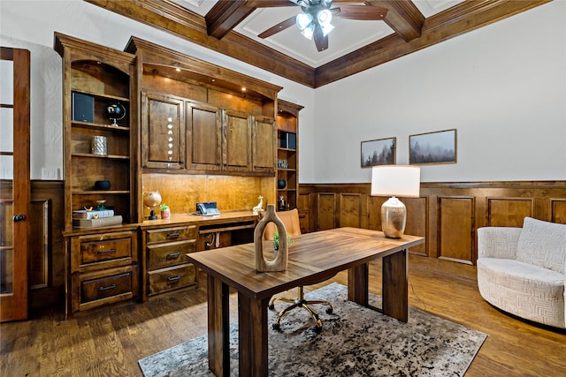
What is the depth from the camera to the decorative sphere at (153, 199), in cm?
304.2
